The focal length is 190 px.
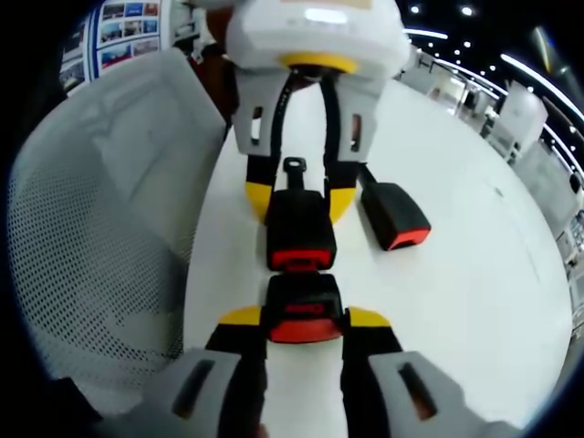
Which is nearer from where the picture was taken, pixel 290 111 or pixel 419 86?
pixel 290 111

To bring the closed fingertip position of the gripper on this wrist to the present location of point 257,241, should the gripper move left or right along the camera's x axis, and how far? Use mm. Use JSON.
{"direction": "left", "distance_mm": 40}

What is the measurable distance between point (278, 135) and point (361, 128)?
59 mm

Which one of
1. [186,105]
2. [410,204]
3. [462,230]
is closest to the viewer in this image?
[410,204]

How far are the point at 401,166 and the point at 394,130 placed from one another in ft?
0.531

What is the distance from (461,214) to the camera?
8.34 inches

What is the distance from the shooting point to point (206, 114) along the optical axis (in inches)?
10.60

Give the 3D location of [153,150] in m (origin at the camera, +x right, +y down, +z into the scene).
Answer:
(-0.159, -0.081, 0.158)

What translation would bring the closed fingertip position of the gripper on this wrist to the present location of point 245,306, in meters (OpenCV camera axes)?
(-0.044, 0.000, 0.007)

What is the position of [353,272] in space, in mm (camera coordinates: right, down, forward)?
(47, 41, 155)

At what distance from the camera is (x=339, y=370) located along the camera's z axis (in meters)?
0.106

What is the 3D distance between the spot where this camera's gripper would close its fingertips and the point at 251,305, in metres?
0.040

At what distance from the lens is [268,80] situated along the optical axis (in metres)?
0.089

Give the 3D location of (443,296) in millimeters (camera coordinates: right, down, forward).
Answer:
(143, 71, 141)

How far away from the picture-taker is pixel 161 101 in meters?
0.161

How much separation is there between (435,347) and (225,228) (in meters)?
0.225

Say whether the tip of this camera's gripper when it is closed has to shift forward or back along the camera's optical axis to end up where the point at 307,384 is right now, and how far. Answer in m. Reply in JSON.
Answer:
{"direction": "back", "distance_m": 0.026}

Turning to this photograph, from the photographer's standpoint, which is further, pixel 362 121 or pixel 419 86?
pixel 419 86

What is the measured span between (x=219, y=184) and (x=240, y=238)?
0.268ft

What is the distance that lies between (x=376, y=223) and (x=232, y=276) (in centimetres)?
13.8

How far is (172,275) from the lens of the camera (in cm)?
15.0

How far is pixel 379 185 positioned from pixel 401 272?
0.301ft

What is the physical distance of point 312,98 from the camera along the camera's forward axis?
1.419ft

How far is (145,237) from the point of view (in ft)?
0.437

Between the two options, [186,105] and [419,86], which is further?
[419,86]

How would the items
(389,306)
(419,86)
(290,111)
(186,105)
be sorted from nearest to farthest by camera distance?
(389,306) → (186,105) → (290,111) → (419,86)

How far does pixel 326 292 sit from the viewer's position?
119 millimetres
